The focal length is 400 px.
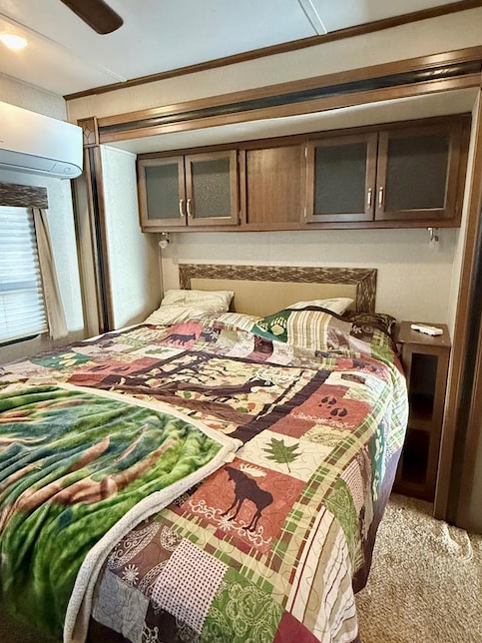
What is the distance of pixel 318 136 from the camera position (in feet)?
8.54

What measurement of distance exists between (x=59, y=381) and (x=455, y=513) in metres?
2.23

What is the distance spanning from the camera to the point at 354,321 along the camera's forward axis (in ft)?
8.61

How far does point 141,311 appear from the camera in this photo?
140 inches

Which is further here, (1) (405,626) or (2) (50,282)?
(2) (50,282)

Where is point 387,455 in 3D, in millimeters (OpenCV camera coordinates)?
(646, 595, 1716)

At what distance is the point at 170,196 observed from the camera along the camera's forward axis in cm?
325

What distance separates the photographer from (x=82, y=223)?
10.7 ft

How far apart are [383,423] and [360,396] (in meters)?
0.16

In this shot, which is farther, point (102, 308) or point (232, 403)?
point (102, 308)

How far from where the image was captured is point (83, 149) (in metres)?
3.05

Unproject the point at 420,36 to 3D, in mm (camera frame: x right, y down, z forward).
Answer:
(858, -1353, 1991)

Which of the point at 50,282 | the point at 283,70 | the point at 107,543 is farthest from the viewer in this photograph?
the point at 50,282

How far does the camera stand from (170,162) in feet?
10.5

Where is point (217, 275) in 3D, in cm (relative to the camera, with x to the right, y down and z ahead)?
(-20, -38, 336)

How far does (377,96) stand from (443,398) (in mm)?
1645

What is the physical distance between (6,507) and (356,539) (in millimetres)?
1066

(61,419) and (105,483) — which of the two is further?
(61,419)

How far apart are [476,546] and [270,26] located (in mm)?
2809

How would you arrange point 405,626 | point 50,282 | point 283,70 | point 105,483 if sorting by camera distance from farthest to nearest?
point 50,282 → point 283,70 → point 405,626 → point 105,483

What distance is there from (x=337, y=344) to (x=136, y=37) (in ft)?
6.51

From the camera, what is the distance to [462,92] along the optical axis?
198cm

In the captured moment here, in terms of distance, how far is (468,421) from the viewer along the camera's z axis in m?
2.01
